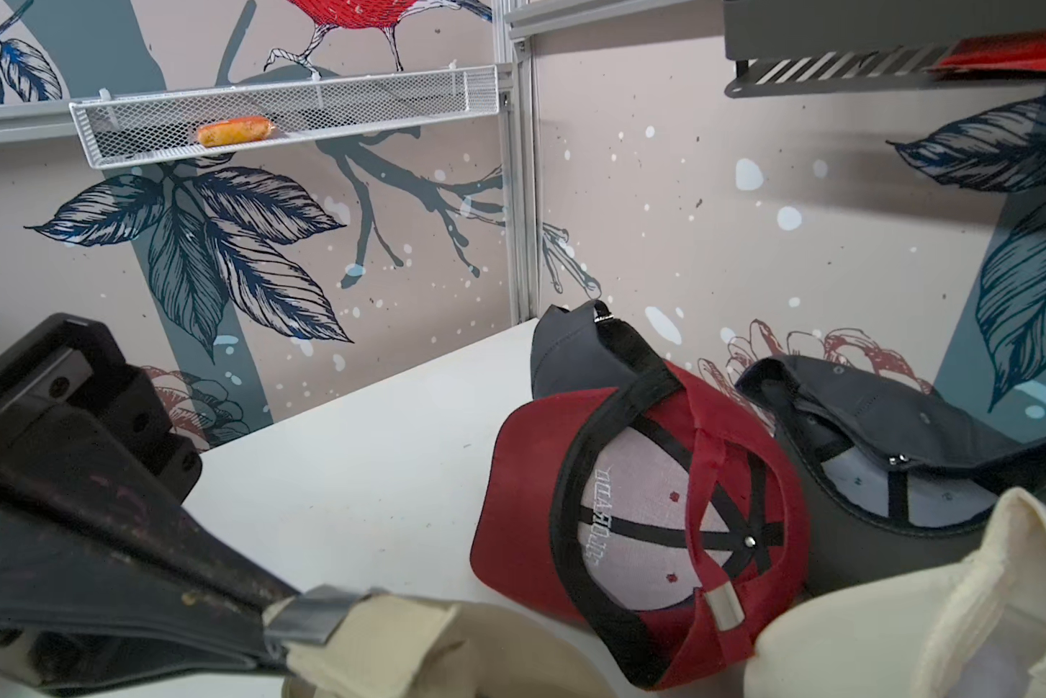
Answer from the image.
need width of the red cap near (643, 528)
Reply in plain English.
It measures about 173 millimeters.
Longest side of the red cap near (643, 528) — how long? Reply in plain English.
Estimated 246 millimeters.
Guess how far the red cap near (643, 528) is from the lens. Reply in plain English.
427 millimeters, roughly.
